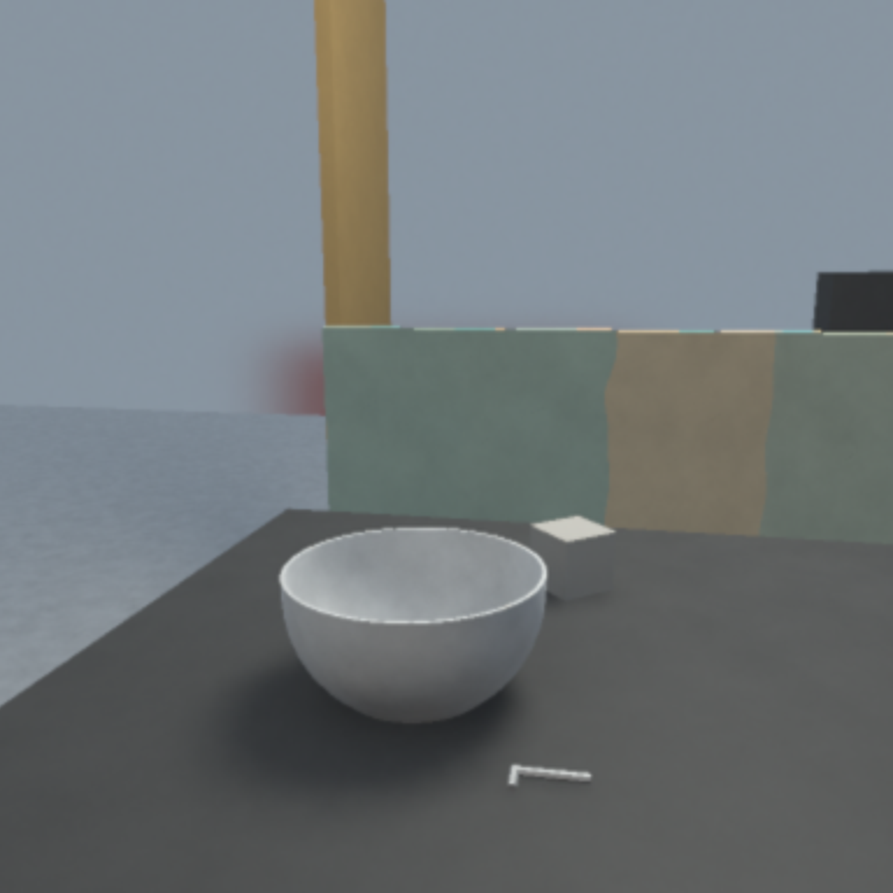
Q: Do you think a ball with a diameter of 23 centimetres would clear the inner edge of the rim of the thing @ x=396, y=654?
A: no
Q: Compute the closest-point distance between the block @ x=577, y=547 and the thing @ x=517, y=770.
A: 23 centimetres
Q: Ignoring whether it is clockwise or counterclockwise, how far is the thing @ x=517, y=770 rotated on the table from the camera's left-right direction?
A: 11°
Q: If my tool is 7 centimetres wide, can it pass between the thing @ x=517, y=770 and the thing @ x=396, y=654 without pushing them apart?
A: no
